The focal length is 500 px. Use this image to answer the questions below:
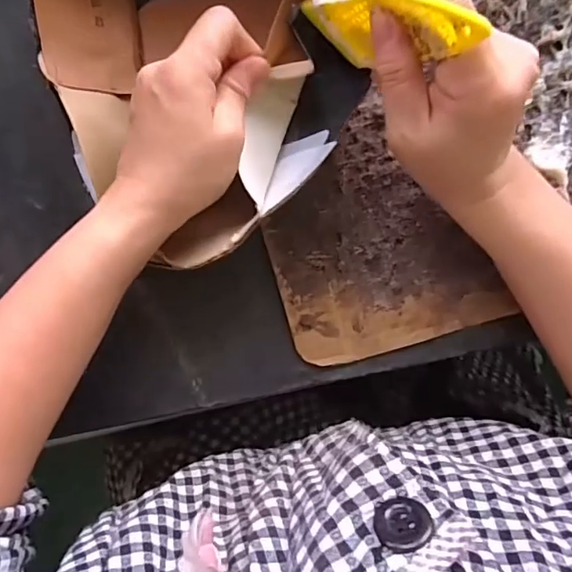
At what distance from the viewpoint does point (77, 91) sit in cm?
25.0

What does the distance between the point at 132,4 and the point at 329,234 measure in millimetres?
178

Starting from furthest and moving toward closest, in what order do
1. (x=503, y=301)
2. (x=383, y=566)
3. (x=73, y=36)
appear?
(x=503, y=301), (x=73, y=36), (x=383, y=566)

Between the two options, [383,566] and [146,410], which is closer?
[383,566]

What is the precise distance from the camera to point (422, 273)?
1.029 feet

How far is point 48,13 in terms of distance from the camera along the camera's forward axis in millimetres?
247

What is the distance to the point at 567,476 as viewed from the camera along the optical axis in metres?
0.266

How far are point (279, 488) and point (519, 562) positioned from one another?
0.098m

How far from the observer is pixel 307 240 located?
0.994 feet

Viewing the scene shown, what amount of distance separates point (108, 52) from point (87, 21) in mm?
20

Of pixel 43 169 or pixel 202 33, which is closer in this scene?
pixel 202 33

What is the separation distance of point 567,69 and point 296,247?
190mm

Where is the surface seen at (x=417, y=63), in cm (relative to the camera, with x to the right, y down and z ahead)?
(5.7, -9.9, 21.9)

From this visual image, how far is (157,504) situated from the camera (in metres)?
0.256

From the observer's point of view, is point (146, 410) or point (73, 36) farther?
point (146, 410)

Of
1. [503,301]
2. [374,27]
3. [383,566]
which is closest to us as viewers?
[383,566]

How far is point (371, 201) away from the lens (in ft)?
0.992

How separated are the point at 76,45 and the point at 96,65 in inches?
0.57

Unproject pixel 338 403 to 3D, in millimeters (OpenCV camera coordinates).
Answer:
(37, 87, 406)

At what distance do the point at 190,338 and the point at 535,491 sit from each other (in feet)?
0.636

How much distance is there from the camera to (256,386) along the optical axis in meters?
0.313

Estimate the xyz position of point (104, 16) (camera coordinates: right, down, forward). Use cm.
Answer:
(-10.4, -15.4, 26.5)

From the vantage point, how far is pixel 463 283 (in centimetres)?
31.6
